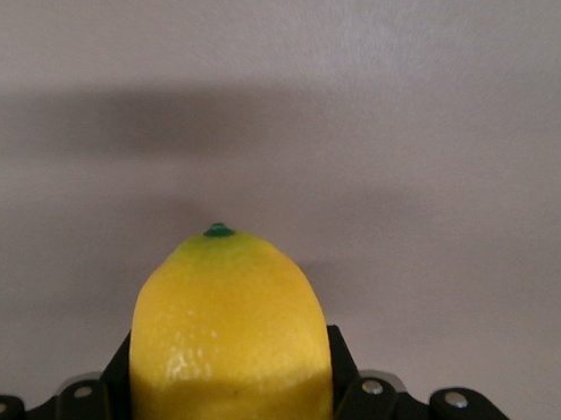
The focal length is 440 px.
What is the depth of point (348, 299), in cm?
21.3
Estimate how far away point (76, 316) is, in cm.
21.4
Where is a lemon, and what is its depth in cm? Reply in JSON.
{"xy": [231, 353], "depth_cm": 11.2}
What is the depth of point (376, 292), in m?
0.212
